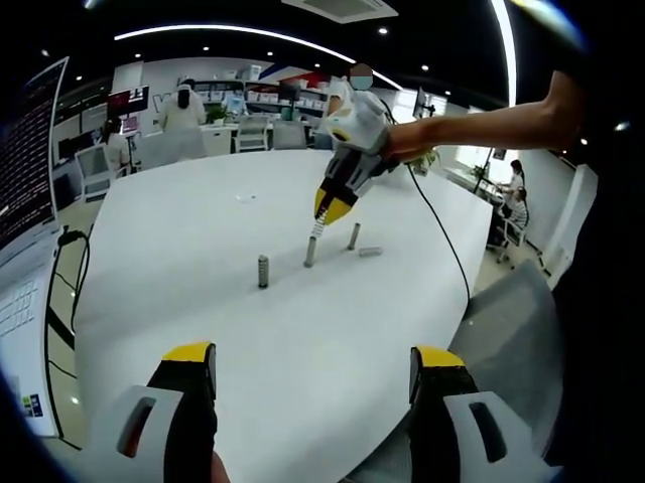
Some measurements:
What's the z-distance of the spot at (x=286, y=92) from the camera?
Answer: ~325.7 cm.
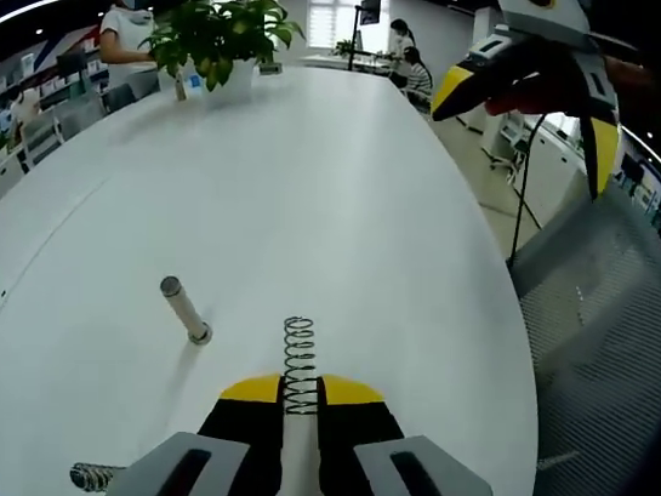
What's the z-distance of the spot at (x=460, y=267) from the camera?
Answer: ~22.3 cm.
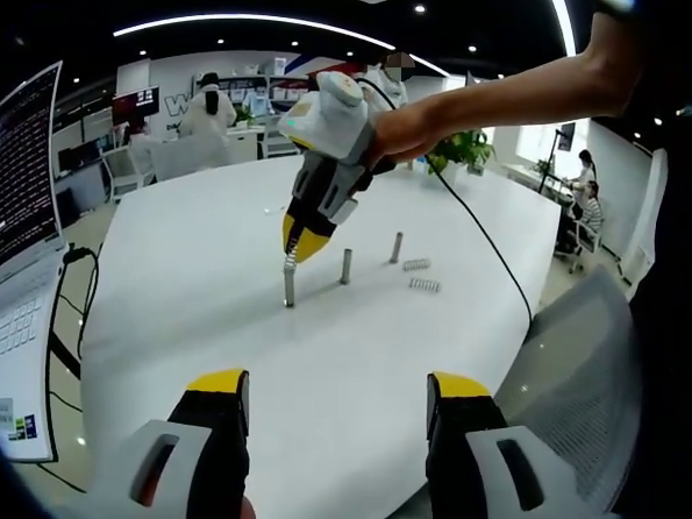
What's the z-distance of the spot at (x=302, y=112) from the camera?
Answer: ~18.3 cm.
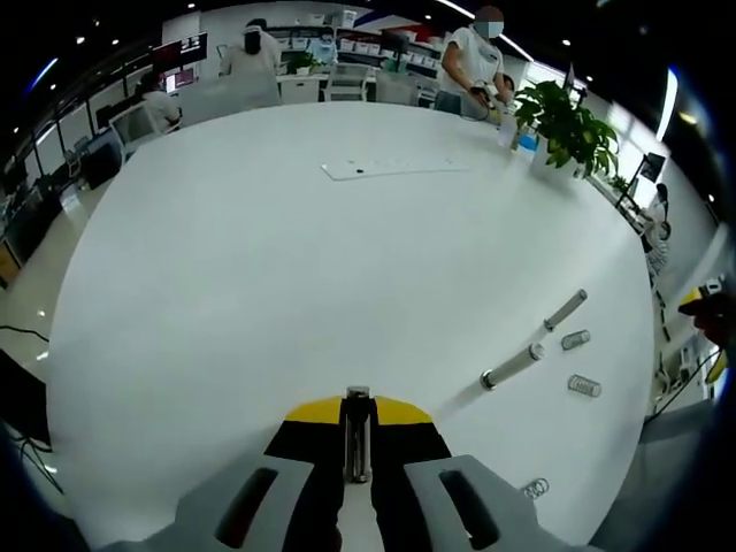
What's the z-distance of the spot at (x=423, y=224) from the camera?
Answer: ~26.6 cm.
